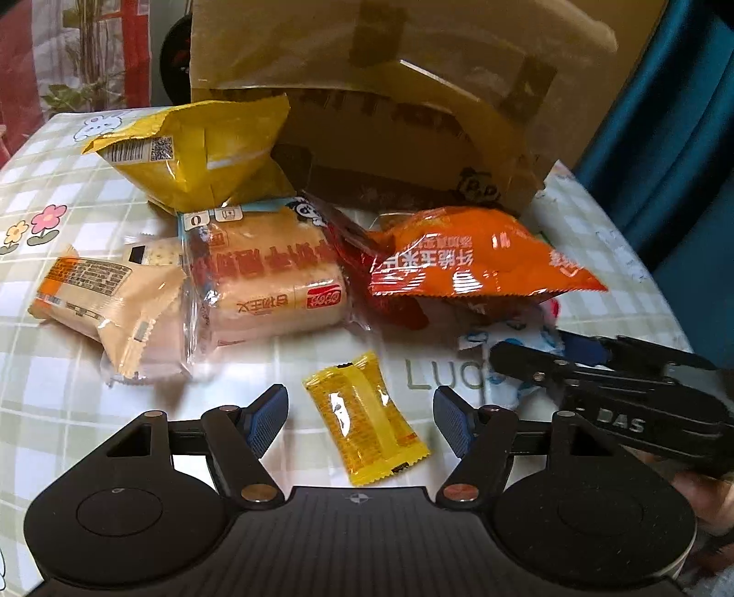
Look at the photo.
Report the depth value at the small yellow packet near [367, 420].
145 mm

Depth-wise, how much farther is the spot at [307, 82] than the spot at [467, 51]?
30 mm

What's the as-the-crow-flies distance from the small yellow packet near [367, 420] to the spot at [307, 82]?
203 mm

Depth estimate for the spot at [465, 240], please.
174 mm

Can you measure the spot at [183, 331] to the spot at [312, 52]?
180 mm

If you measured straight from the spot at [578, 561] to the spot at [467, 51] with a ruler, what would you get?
230 mm

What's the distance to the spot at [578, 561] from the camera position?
35 mm

